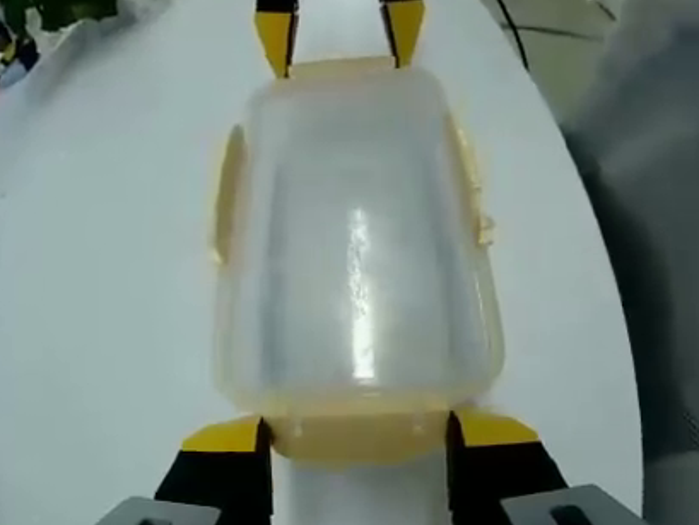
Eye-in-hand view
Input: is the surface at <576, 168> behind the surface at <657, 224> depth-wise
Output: yes
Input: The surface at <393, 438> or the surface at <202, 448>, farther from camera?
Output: the surface at <393, 438>
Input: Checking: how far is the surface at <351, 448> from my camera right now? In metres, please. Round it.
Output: 0.11 m
